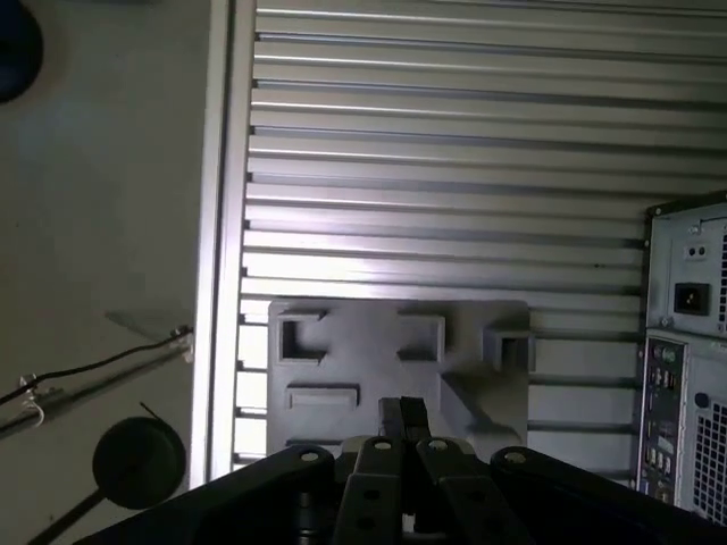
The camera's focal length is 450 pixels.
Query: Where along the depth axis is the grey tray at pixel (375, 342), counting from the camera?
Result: roughly 37.0 centimeters
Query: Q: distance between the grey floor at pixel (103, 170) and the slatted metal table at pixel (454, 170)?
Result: roughly 111.2 centimeters
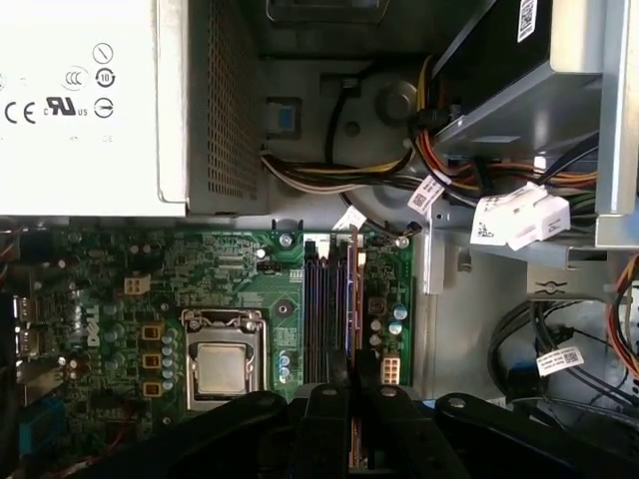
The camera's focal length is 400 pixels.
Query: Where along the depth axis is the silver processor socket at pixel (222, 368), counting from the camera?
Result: roughly 24.6 centimeters
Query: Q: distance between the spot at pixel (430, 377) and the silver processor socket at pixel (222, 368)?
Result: roughly 14.0 centimeters
